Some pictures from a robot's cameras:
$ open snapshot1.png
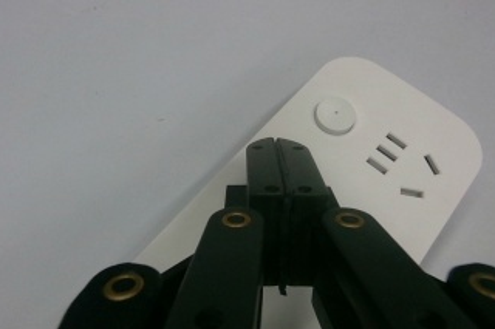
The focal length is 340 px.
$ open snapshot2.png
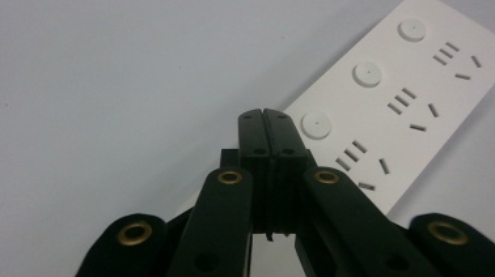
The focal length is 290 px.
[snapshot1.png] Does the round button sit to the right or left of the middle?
Right
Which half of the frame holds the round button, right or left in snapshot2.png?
Right
